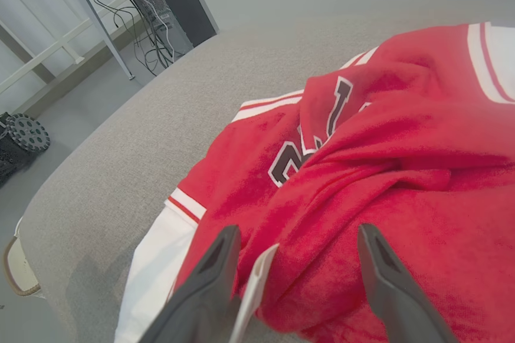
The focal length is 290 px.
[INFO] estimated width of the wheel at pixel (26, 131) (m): 0.15
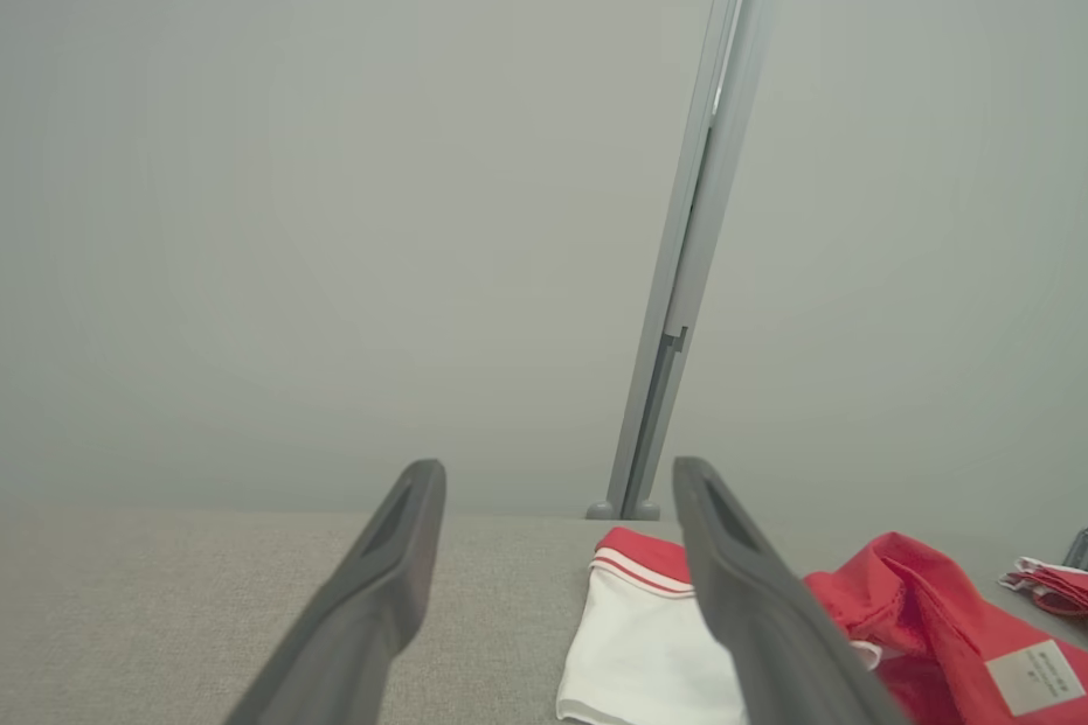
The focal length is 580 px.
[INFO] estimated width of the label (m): 0.03
